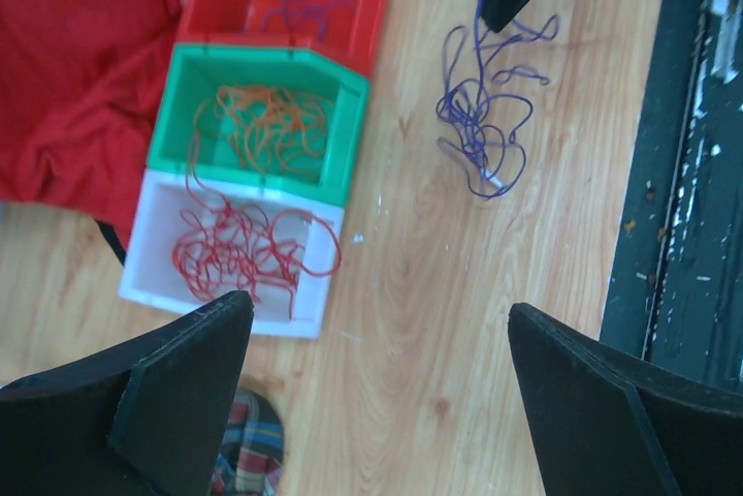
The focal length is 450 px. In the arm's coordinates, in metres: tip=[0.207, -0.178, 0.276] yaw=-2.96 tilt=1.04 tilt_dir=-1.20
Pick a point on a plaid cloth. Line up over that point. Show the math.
Plaid cloth: pixel (246, 475)
Spot straight below the gripper: (467, 312)
Gap right in the picture ≈ -0.203 m
Gap up in the picture ≈ -0.156 m
Picture right, in the arm's axes = (cos(yaw), sin(yaw)) = (cos(-2.96), sin(-2.96)) = (-0.984, -0.181)
Picture up, in the arm's axes = (-sin(yaw), cos(yaw)) = (0.181, -0.984)
Move = gap right × picture right + gap up × picture up = -0.203 × (-0.984, -0.181) + (-0.156) × (0.181, -0.984) = (0.172, 0.190) m
Goal = tip + move = (0.207, -0.178) + (0.172, 0.190) = (0.379, 0.012) m
Distance to move = √(0.172² + 0.190²) = 0.256 m
Lined up already (within 0.02 m)? 0.256 ≥ 0.02, so no
